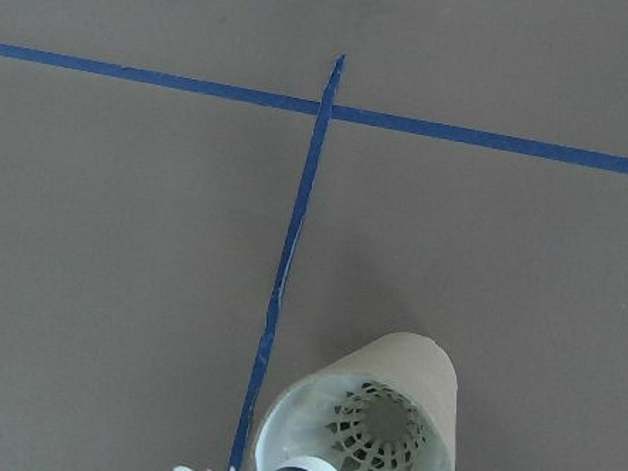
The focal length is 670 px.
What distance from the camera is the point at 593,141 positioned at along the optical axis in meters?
0.42

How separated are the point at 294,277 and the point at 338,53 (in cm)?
15.8

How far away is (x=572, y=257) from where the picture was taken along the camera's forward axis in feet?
1.37

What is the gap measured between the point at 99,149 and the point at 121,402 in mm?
189

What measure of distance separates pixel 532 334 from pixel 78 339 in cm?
31.8

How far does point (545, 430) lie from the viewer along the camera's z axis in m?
0.41

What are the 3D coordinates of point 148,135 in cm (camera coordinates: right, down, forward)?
(-12.3, -7.4, 49.3)

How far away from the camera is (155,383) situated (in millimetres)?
472

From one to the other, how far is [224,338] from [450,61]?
241mm

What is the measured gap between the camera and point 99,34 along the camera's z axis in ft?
1.68

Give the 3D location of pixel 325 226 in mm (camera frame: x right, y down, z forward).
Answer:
(8, -6, 455)

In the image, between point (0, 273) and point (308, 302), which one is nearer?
point (308, 302)

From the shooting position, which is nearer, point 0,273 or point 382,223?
point 382,223

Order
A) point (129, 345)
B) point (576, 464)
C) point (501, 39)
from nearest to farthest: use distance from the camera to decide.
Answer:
1. point (576, 464)
2. point (501, 39)
3. point (129, 345)

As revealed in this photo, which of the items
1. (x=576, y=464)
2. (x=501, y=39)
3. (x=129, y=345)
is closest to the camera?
(x=576, y=464)

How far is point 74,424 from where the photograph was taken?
0.48m

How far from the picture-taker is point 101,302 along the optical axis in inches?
19.21

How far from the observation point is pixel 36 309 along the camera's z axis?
50.0 centimetres

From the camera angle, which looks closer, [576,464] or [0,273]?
[576,464]

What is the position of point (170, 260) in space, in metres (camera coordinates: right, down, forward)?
(-0.104, 0.018, 0.478)

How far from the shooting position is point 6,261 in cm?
51.0

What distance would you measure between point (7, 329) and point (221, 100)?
242mm

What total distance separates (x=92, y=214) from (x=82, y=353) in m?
0.10
